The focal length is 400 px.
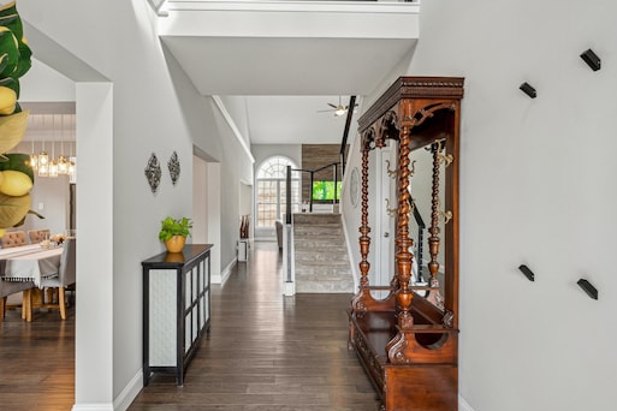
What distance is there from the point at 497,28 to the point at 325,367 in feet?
9.09

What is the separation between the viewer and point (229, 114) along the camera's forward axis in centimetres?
813

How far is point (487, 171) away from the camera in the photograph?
7.73 ft

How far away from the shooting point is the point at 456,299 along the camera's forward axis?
2.68 meters

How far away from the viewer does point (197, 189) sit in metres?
6.94

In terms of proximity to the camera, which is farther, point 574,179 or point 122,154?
point 122,154

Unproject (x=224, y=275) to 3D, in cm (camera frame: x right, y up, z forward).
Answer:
(-151, -126, 705)

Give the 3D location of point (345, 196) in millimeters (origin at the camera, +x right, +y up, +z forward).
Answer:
(639, 156, 7041)

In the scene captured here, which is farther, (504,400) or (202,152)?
(202,152)

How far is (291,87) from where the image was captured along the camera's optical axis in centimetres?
494

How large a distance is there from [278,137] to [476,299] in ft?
38.2

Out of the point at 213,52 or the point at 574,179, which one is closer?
the point at 574,179

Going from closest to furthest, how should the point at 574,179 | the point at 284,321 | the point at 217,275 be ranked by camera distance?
1. the point at 574,179
2. the point at 284,321
3. the point at 217,275

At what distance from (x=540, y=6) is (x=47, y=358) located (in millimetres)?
4415

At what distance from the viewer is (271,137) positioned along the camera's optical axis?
13539 millimetres

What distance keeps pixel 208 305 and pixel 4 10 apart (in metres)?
3.70

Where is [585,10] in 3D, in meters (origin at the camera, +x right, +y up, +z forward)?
(1.09, 0.77, 1.65)

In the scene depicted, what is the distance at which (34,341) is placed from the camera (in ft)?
12.7

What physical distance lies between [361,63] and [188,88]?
6.40ft

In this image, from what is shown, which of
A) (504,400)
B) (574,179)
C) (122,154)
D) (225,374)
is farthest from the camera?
(225,374)

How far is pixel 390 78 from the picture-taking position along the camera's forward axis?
14.7 ft

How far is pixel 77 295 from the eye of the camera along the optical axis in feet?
8.08

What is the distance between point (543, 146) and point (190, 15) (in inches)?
115
